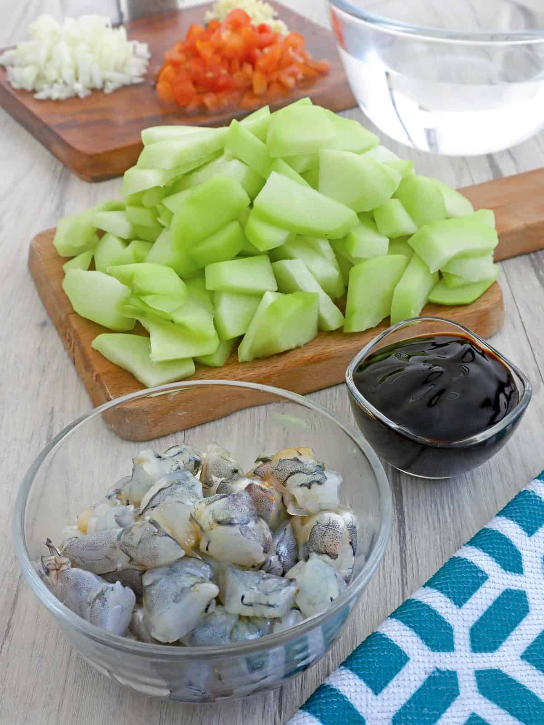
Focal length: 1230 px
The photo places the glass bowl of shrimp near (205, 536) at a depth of 461 millimetres.
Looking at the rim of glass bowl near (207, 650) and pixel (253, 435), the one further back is pixel (253, 435).
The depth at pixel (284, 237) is 668 millimetres.
